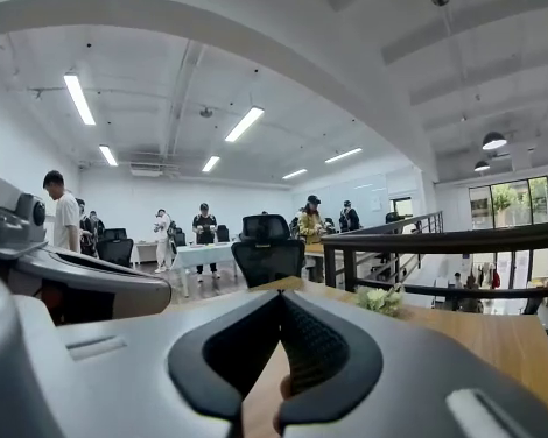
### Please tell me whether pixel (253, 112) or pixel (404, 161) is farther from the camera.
pixel (404, 161)

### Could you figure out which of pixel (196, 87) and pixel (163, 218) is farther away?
pixel (163, 218)

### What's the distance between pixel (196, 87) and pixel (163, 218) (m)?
3.53

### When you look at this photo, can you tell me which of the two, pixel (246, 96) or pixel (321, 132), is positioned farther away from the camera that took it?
pixel (321, 132)

